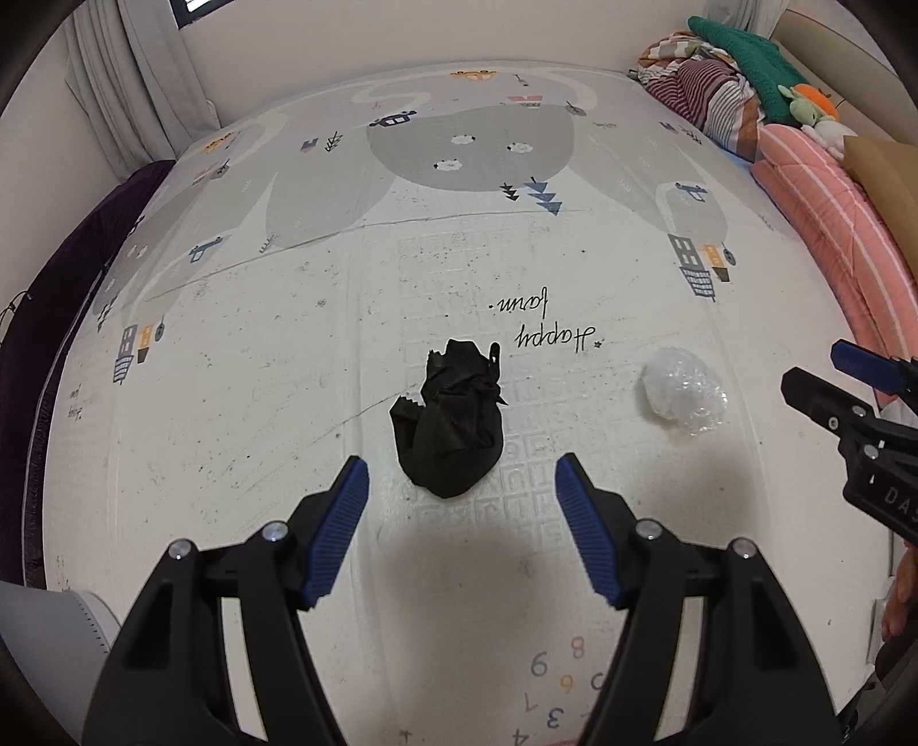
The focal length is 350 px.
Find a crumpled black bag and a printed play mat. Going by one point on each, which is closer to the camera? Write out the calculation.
Crumpled black bag: at (450, 421), depth ≈ 21.2 cm
Printed play mat: at (241, 401), depth ≈ 31.4 cm
Compare the depths: 21.2 < 31.4
Closer: crumpled black bag
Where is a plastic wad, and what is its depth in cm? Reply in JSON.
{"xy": [683, 395], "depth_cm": 24.7}
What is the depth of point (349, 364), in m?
0.322
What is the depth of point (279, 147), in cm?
57.7
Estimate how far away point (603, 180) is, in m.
0.432
